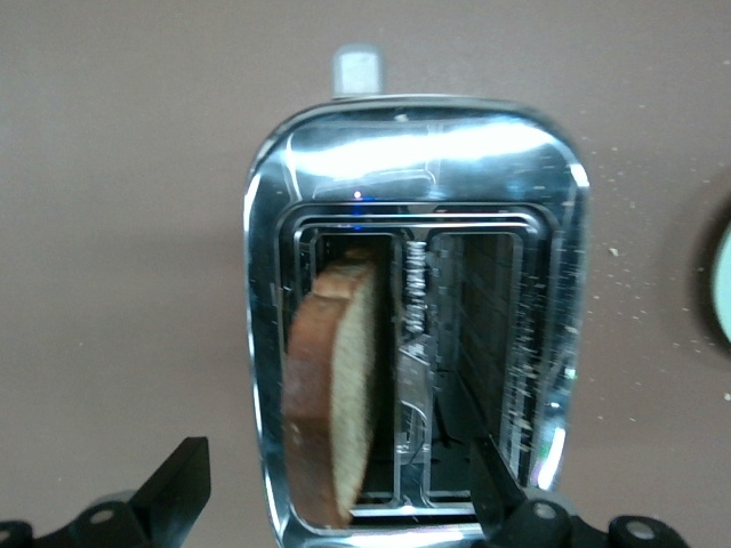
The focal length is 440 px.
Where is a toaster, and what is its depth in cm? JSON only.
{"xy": [465, 187], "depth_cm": 17.8}
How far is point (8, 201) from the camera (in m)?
0.35
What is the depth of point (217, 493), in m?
0.42
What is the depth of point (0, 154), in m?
0.35
